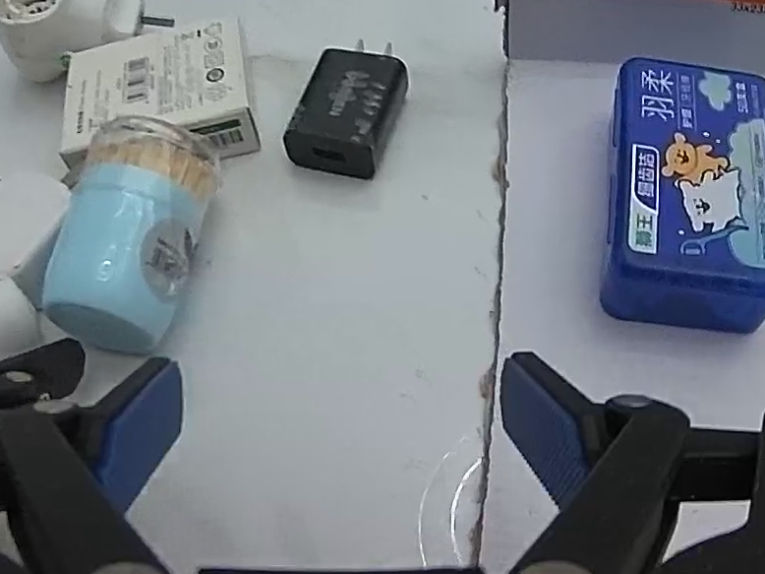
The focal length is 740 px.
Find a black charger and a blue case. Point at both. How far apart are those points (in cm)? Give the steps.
Black charger: at (338, 130), depth ≈ 26.0 cm
Blue case: at (699, 174), depth ≈ 21.0 cm
Gap across the image ≈ 11.3 cm
Depth gap = 26.0 - 21.0 = 5.0 cm
Distance = √(gap across the image² + depth gap²) = √(11.3² + 5.0²) = 12.4 cm
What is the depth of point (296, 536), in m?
0.20
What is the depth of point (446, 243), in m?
0.25
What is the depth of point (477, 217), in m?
0.25
